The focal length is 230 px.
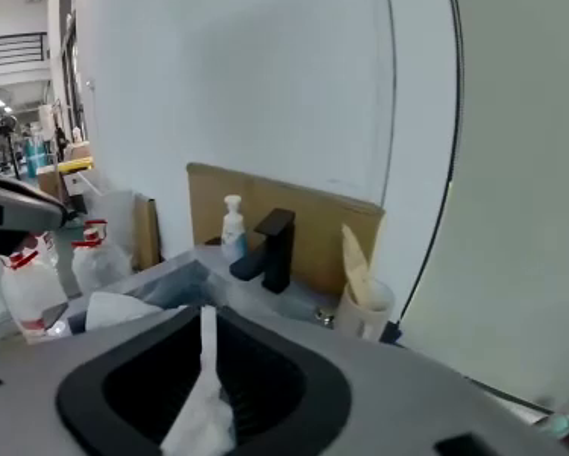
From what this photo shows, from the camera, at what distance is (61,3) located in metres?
1.897

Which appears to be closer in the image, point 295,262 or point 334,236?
point 334,236

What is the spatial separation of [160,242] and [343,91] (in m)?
1.133

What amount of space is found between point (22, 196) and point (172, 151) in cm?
74.0

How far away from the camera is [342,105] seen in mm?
416

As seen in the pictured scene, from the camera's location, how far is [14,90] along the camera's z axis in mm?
2493

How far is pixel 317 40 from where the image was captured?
0.381 meters

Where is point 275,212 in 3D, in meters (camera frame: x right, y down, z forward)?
(-0.017, -0.031, 0.459)

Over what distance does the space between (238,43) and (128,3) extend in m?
0.860

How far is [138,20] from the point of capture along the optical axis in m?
0.611

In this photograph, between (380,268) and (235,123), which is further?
(235,123)

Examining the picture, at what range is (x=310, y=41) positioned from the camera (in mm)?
389

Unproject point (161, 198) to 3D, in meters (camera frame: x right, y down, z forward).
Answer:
(-0.566, -0.132, 0.956)

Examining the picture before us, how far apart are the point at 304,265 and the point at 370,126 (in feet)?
1.059

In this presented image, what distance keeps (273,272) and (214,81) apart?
533mm

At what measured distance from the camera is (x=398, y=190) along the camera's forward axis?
0.400 m

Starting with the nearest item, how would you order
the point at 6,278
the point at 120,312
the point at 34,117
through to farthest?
the point at 120,312
the point at 6,278
the point at 34,117

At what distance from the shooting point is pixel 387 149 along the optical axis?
1.299 ft

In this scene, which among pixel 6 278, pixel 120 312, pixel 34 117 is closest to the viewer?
pixel 120 312

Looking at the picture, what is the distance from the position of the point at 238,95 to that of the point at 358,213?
0.405 meters

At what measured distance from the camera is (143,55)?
0.679 meters

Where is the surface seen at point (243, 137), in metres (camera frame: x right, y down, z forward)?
(-0.099, -0.237, 0.568)

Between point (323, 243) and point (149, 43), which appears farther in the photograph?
point (149, 43)
